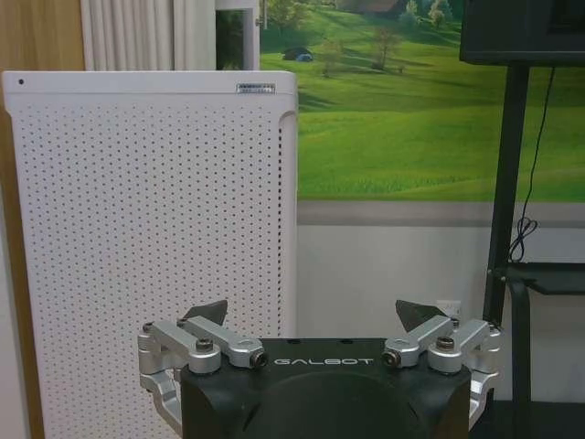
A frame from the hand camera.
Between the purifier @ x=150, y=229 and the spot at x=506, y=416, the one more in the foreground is the purifier @ x=150, y=229.
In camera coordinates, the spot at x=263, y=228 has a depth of 691 millimetres.
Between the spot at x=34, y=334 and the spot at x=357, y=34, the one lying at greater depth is the spot at x=357, y=34.
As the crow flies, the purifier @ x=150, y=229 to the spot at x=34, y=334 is 353 millimetres.
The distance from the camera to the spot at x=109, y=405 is 775 millimetres.
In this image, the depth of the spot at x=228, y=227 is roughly 693 millimetres.
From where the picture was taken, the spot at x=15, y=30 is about 773 millimetres away.
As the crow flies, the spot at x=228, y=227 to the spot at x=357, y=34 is 786 millimetres.
